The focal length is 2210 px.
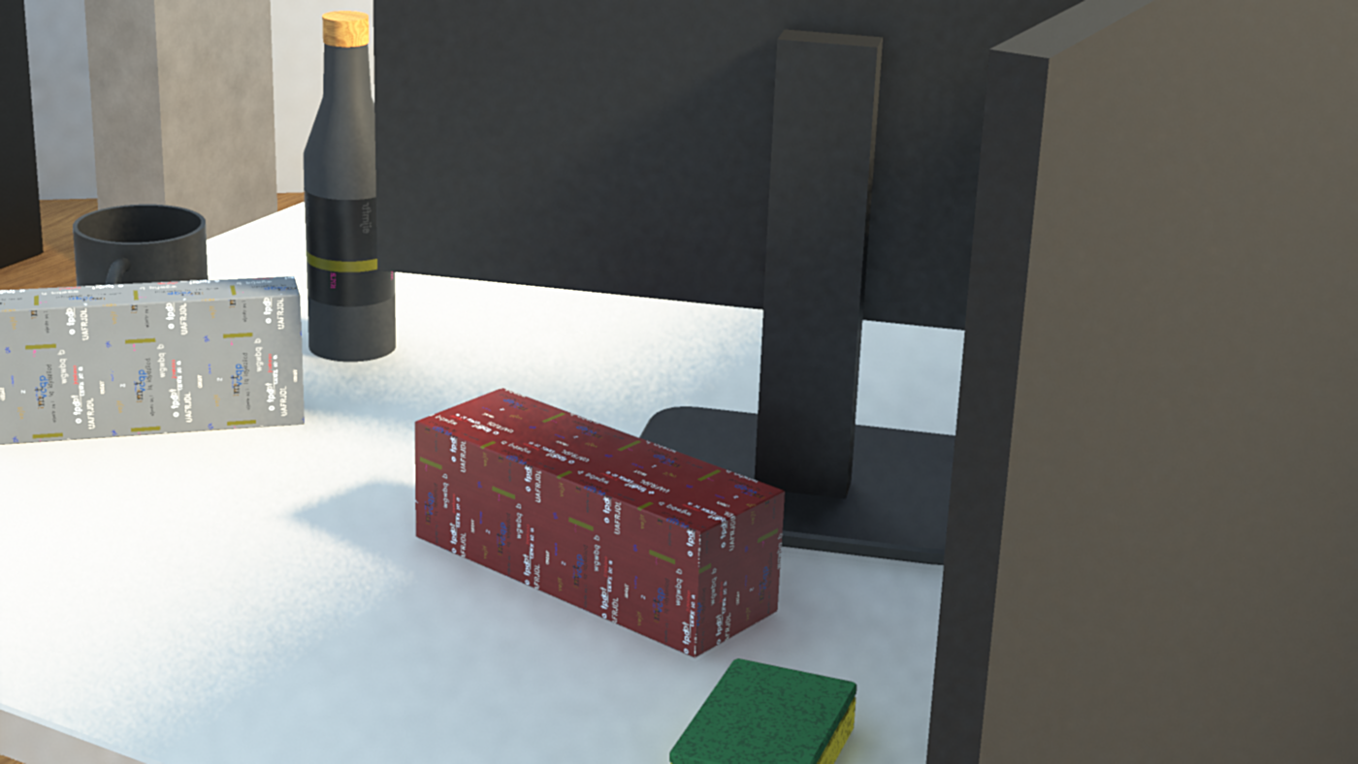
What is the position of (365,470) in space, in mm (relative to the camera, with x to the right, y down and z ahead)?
(-190, 54, 1334)

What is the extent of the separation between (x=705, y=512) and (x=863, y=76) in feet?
0.854

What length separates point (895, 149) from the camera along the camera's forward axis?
1.242 meters

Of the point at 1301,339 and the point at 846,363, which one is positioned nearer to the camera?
the point at 1301,339

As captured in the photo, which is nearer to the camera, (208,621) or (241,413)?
(208,621)

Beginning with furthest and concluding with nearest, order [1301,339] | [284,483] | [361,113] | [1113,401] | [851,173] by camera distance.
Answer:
1. [361,113]
2. [284,483]
3. [851,173]
4. [1301,339]
5. [1113,401]

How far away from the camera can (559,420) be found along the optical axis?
1232mm

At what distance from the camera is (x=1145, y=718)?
3.307 ft

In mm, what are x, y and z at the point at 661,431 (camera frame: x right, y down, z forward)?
(-11, 31, 1379)

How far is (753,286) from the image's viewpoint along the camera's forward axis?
1.288m

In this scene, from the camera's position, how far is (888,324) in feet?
5.257

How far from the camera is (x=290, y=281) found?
1383mm

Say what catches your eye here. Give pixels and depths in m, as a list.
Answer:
- box [599,519]: 1.150 m

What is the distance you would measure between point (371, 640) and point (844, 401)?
0.313 m

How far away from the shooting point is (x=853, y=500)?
4.248 ft

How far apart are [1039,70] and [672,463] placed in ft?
1.710

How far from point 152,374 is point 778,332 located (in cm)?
39.2

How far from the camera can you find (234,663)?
43.78 inches
